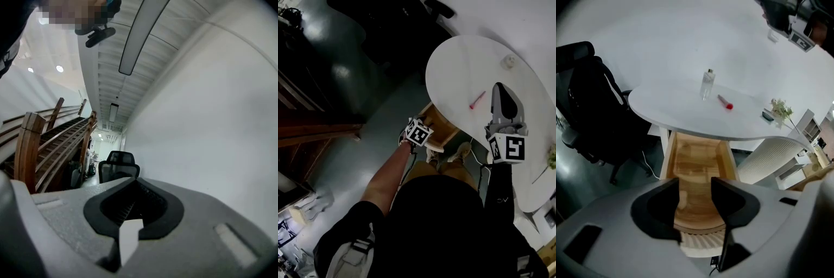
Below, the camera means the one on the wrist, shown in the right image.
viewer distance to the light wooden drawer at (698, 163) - 0.35 meters.
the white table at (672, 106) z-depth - 0.17 meters.
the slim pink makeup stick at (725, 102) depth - 0.24 meters.
